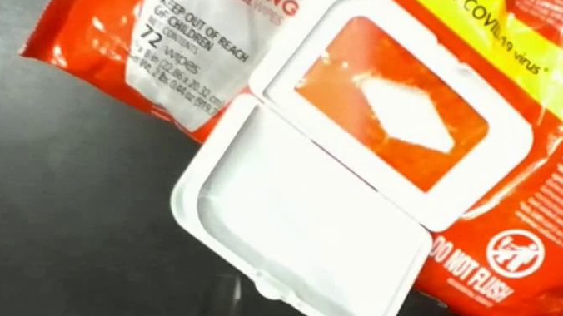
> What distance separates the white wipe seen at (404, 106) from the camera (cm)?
25.3 centimetres
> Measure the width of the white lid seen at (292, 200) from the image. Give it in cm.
11.9 centimetres
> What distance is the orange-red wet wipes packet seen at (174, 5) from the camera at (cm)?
23.3 centimetres
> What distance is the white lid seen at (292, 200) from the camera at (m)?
0.255 metres
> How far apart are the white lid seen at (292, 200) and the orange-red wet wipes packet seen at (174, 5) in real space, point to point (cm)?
8.9 centimetres
